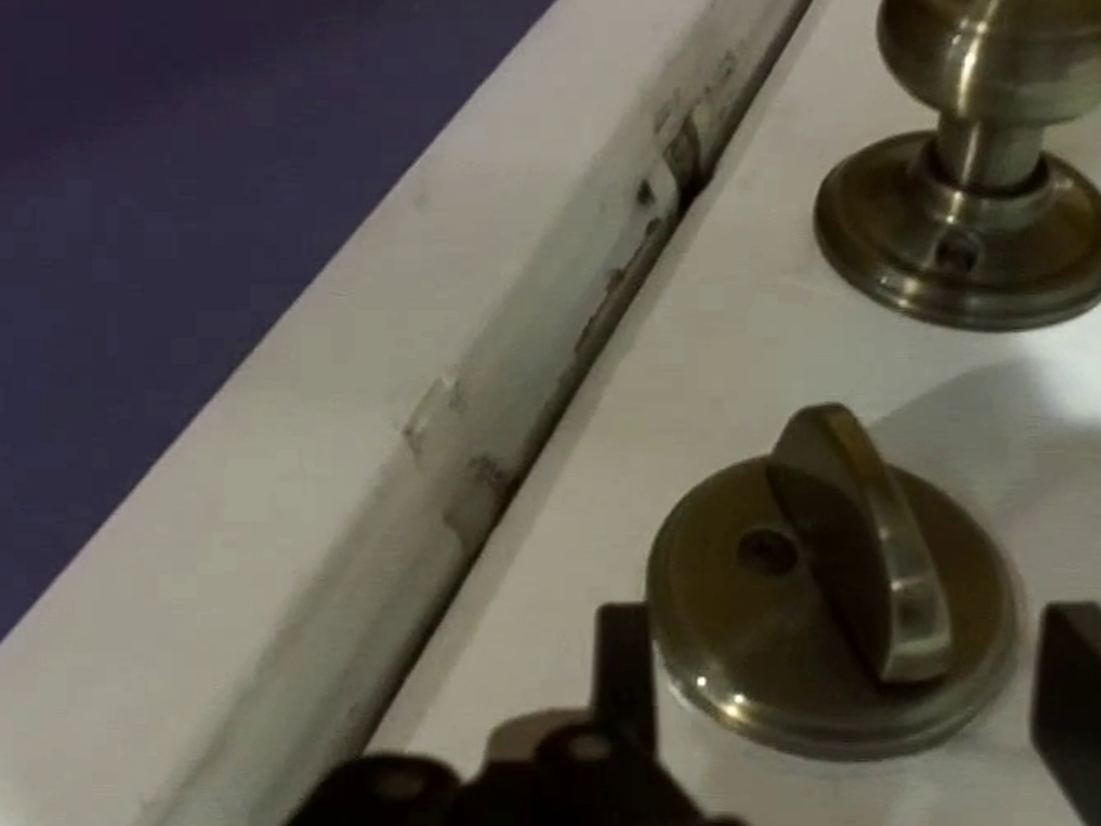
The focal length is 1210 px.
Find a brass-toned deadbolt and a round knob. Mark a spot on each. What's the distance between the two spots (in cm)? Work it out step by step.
Brass-toned deadbolt: at (835, 606), depth ≈ 20.1 cm
Round knob: at (1017, 18), depth ≈ 23.0 cm
Difference in the image plane ≈ 11.8 cm
Depth difference = 23.0 − 20.1 = 2.9 cm
Distance = √(difference in the image plane² + depth difference²) = √(11.8² + 2.9²) = 12.2 cm
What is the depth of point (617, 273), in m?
0.27
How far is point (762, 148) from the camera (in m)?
0.30
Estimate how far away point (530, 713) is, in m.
0.20
